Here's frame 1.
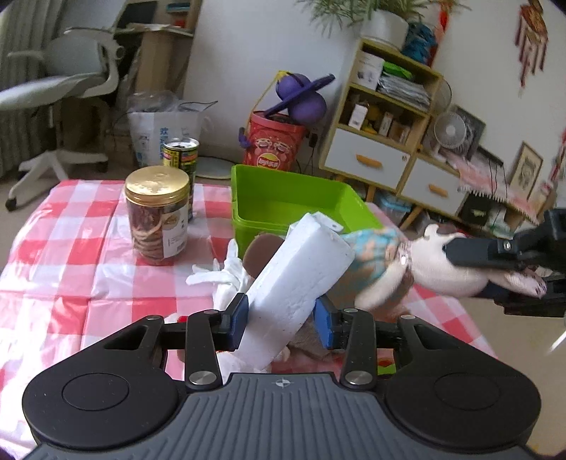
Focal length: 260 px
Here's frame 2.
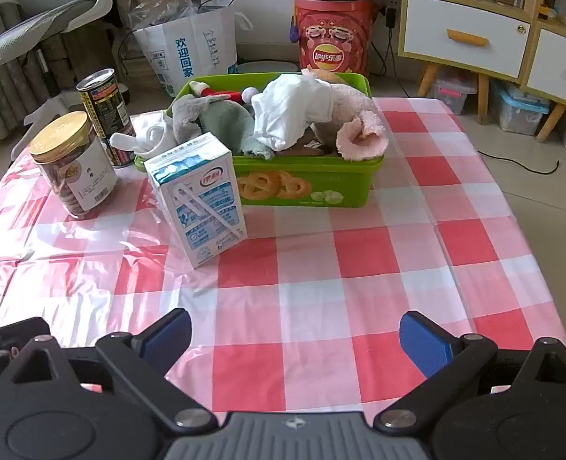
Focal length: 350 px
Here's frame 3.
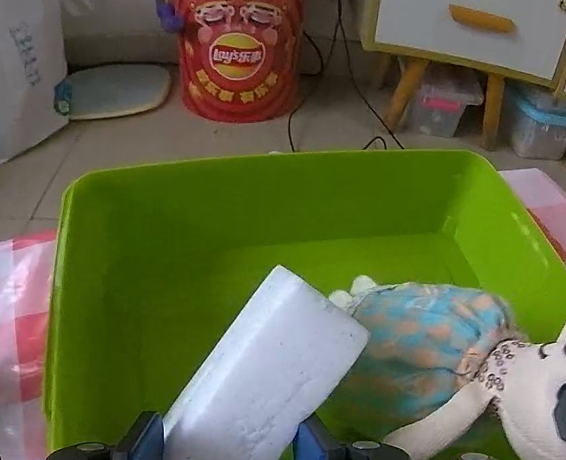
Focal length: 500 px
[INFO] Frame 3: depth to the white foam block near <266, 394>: 0.122 meters
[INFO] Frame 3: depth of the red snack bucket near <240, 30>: 0.848 meters
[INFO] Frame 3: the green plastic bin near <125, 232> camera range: 0.270 meters
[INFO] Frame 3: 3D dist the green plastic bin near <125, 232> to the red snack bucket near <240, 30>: 0.681 meters
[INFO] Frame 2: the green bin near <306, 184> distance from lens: 0.334 meters
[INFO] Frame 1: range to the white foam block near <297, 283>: 0.129 meters
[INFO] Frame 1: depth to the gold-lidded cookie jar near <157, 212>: 0.275 meters
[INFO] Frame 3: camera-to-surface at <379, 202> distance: 0.304 meters
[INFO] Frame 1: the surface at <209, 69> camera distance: 1.115 meters
